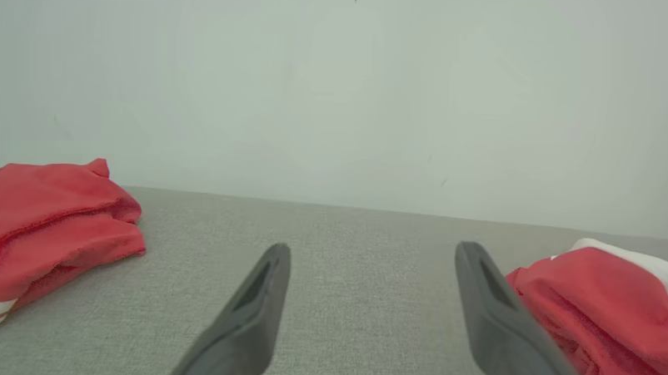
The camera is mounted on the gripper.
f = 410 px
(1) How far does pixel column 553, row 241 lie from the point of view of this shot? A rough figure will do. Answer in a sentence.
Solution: Looking through the camera, pixel column 553, row 241 is about 476 millimeters away.
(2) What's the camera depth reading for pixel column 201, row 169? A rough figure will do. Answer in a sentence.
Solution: From the viewpoint of this photo, pixel column 201, row 169 is 668 millimeters away.
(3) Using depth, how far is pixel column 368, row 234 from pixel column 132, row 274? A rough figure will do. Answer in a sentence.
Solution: The direct distance between pixel column 368, row 234 and pixel column 132, row 274 works out to 222 millimeters.
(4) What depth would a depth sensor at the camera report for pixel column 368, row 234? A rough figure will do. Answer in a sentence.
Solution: The distance between the lens and pixel column 368, row 234 is 426 millimeters.
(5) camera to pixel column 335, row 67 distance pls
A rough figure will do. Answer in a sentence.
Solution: In this image, the depth of pixel column 335, row 67 is roughly 626 millimeters.
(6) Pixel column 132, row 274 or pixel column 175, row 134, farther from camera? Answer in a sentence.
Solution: Given pixel column 132, row 274 and pixel column 175, row 134, the farther one from the lens is pixel column 175, row 134.
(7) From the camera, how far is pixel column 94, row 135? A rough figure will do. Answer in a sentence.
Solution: The photo places pixel column 94, row 135 at a depth of 647 millimeters.
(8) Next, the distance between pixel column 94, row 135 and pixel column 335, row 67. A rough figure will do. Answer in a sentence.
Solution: Measured in 3D, the distance from pixel column 94, row 135 to pixel column 335, row 67 is 377 millimeters.
